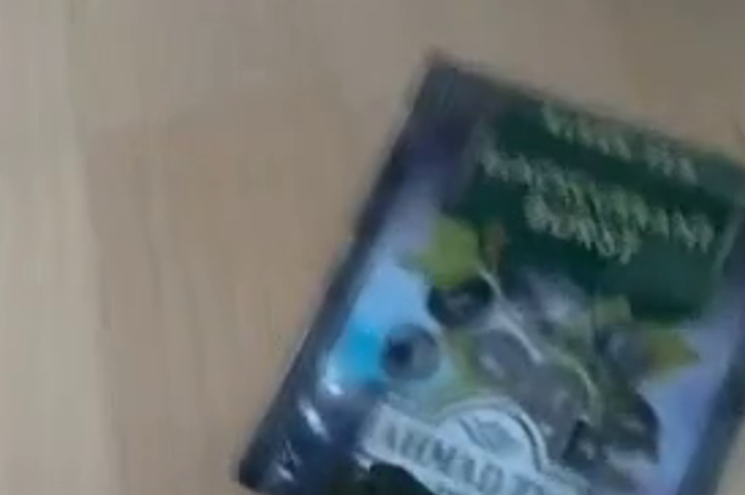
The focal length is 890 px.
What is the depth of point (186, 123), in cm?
15.2
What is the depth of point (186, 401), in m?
0.141
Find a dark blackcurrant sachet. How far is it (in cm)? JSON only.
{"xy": [569, 276], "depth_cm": 13.4}
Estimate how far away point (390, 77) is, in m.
0.149
